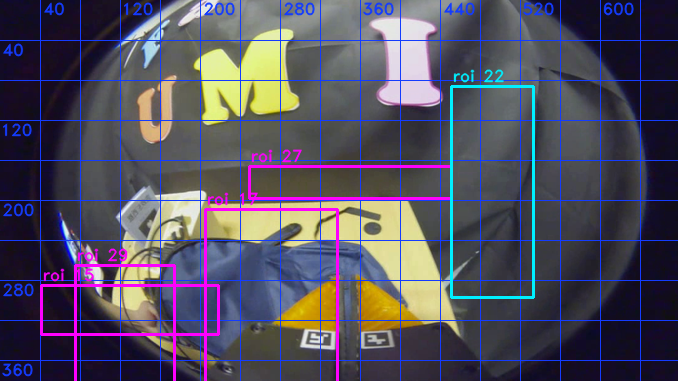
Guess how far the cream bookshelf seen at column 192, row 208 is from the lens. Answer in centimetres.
around 48.1 centimetres
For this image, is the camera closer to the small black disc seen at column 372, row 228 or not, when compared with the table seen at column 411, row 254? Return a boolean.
false
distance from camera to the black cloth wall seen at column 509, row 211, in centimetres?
around 54.2 centimetres
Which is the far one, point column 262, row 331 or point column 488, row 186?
point column 488, row 186
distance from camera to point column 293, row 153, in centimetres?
around 60.8 centimetres
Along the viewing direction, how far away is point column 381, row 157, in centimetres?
around 59.3 centimetres
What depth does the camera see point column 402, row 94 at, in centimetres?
around 45.0 centimetres
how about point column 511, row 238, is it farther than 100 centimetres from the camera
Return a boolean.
false
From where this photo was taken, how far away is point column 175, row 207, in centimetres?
around 46.0 centimetres
